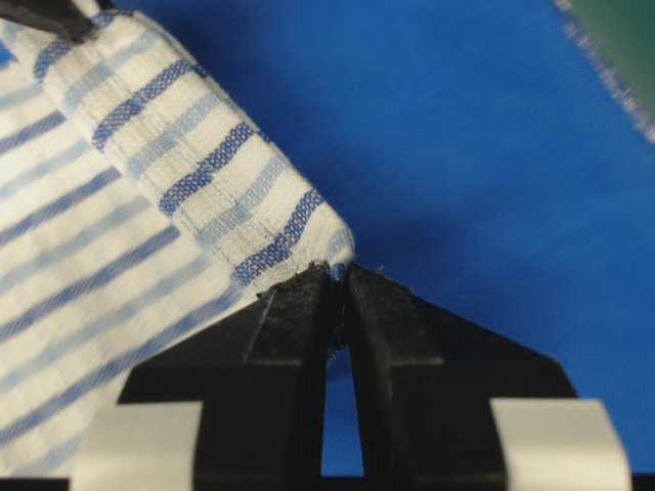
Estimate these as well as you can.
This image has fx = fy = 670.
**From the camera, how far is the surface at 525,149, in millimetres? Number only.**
210

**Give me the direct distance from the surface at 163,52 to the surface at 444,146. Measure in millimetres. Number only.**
90

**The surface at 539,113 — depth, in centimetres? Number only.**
21.3

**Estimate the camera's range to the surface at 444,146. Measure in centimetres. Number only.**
21.1

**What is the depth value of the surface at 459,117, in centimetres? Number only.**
21.3

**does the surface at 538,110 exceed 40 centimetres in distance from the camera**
No.

